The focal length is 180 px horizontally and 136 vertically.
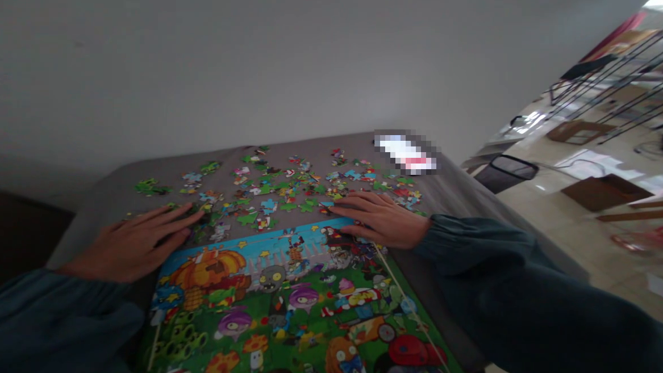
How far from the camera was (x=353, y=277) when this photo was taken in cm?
24.0

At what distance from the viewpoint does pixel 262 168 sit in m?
0.370

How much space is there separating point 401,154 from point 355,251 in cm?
33.2

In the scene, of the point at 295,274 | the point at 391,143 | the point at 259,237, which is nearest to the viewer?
the point at 295,274

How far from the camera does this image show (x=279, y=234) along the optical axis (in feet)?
0.909

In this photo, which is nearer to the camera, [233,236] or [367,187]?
[233,236]

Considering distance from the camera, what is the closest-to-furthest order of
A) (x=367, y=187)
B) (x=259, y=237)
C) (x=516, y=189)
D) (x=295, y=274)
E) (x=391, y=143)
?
(x=295, y=274) → (x=259, y=237) → (x=367, y=187) → (x=391, y=143) → (x=516, y=189)

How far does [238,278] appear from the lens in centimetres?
22.8

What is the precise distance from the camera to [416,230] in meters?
0.236

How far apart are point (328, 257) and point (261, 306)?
10.5 cm

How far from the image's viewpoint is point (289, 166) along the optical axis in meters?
0.380

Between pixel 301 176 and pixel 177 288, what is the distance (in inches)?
10.75

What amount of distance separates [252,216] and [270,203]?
0.039 m

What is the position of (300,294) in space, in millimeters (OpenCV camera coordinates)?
(-38, 175, 220)

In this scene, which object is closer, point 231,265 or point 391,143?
point 231,265

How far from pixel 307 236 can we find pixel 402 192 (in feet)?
0.677

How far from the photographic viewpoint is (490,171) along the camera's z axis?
3.646 feet

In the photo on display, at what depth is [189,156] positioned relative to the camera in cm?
37.8

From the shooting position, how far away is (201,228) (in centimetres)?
27.7

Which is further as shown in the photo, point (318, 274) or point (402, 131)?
point (402, 131)

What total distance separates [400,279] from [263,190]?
0.278 metres

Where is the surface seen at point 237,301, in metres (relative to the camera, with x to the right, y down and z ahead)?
(-0.110, 0.180, 0.211)

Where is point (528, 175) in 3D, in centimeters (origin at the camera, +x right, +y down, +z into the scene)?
(108.3, -8.1, 103.4)
